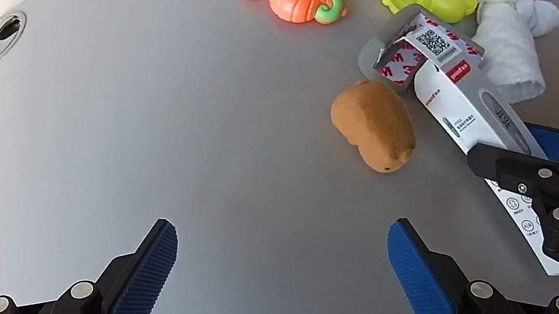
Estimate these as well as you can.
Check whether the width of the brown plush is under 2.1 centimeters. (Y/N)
N

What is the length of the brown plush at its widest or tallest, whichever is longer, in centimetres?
Roughly 4.4 centimeters

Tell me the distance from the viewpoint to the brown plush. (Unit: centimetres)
Roughly 13.9 centimeters

